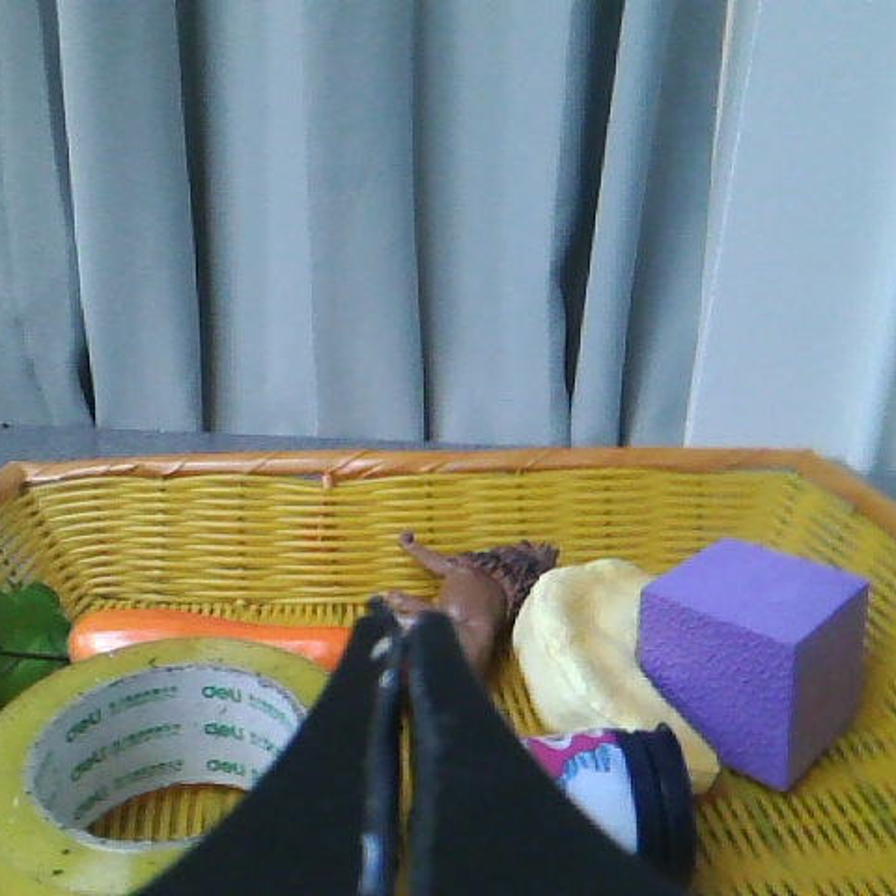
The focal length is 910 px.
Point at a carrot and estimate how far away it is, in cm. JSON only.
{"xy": [105, 630], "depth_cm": 34.7}
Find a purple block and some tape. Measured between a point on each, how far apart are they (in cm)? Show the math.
Purple block: at (753, 630), depth ≈ 30.7 cm
Tape: at (126, 723), depth ≈ 30.8 cm
Offset in the image plane ≈ 21.2 cm
Depth offset = 30.8 - 30.7 = 0.1 cm
Total distance = √(offset in the image plane² + depth offset²) = √(21.2² + 0.1²) = 21.2 cm
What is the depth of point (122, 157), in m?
0.59
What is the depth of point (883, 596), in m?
0.36
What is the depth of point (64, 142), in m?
0.60
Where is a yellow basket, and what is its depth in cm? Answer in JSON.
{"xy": [247, 536], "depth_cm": 43.0}
